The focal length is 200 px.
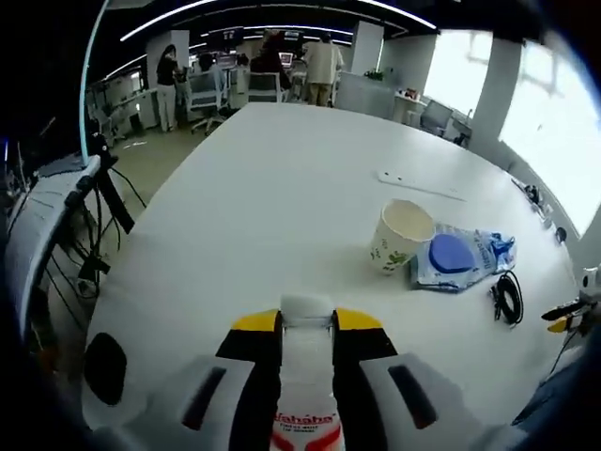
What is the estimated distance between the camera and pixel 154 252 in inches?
8.81

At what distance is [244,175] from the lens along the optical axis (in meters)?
0.366

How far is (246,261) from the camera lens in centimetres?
23.9

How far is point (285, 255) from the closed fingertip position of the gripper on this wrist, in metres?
0.131

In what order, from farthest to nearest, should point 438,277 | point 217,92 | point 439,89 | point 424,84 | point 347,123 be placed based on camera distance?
point 424,84 > point 439,89 > point 217,92 > point 347,123 > point 438,277

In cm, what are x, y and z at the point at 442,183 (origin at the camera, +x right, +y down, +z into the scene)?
(38.1, -11.1, 45.5)

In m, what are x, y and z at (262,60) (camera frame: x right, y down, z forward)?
(-0.501, -1.827, 1.631)

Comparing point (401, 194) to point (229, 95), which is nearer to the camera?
point (401, 194)

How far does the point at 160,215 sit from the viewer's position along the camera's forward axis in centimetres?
27.2

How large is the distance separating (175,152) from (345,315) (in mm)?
2728

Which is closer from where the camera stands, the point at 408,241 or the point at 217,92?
the point at 408,241

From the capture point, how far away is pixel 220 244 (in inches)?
9.87

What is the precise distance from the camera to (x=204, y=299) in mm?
196

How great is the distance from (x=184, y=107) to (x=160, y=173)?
5.332 feet

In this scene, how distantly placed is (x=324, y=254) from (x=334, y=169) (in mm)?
220

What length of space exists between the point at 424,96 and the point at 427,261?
4577mm

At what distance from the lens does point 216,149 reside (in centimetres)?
43.3

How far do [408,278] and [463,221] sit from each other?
0.259 m

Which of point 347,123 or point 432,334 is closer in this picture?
point 432,334

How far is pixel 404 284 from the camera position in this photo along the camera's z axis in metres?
0.237

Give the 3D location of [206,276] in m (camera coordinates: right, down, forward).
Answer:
(-0.124, 0.066, 0.216)

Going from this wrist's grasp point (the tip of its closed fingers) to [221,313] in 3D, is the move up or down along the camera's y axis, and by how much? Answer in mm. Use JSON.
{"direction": "down", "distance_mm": 49}

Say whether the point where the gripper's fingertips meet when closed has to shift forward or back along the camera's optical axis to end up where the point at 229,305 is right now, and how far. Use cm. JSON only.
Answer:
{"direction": "forward", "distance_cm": 7.2}

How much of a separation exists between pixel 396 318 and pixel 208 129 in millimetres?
3031

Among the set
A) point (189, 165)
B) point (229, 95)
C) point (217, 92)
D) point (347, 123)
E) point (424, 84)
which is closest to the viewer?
point (189, 165)

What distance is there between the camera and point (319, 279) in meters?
0.233

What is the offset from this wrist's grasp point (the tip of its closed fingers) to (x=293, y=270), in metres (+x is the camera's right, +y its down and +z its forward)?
(-0.014, 0.007, 0.115)
